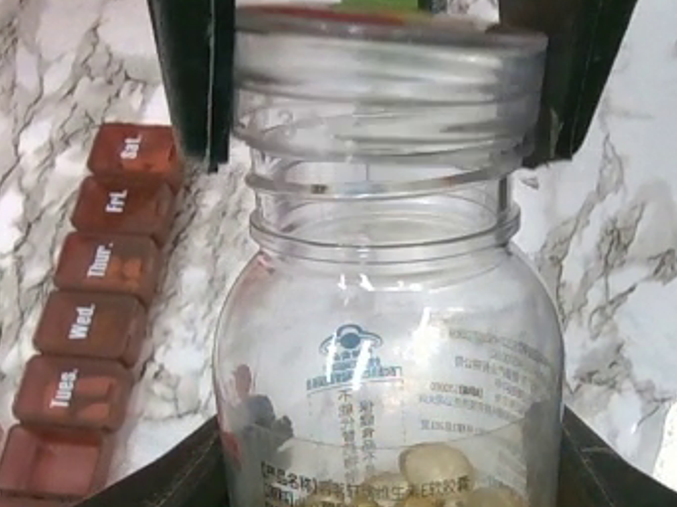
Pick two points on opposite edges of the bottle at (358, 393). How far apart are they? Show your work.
Real size ≈ 4.7 cm
Opposite edges: (217, 388), (559, 402)
Apparent size = √((559 − 217)² + (402 − 388)²) = 342 px
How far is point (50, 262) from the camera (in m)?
0.351
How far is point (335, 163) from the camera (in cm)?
8.4
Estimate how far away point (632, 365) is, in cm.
33.5
